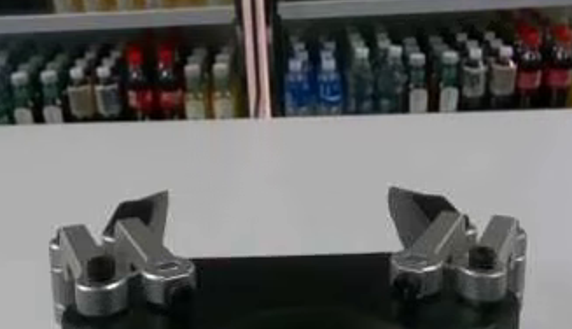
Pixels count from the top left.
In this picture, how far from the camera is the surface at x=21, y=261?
About 1.2 feet.

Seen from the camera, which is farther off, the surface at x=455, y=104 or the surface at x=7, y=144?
The surface at x=455, y=104 is the farther one.

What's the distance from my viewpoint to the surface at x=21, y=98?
It's about 4.7 feet away.

